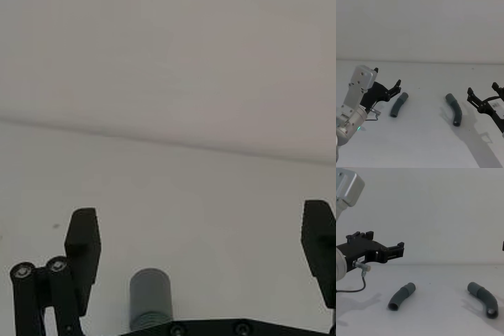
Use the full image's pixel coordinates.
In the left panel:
how far is the point at (x=57, y=113) from the grey cuff at (x=152, y=295) in real life
No need to be exact. Spell it out.

Thirty centimetres.

how far is the point at (x=137, y=186) from the point at (x=184, y=40) in real life
No need to be exact. Spell it out.

Fifteen centimetres.

how far is the point at (x=69, y=123) from the point at (x=195, y=84) in real life
No need to be exact. Spell it out.

Sixteen centimetres.

How far away does the grey cuff at (x=152, y=295) sit from the point where this was shot? No need to be exact. Spell it out.

Thirty-one centimetres.

What's the camera's distance to the point at (x=195, y=84)? No need to be exact. Spell it out.

Fifty centimetres.

Are the camera and the point at (x=184, y=40) separated by more than 100 centimetres?

No.

Which object lies further away from the lens, the point at (x=137, y=186) or the point at (x=57, y=113)?

The point at (x=57, y=113).

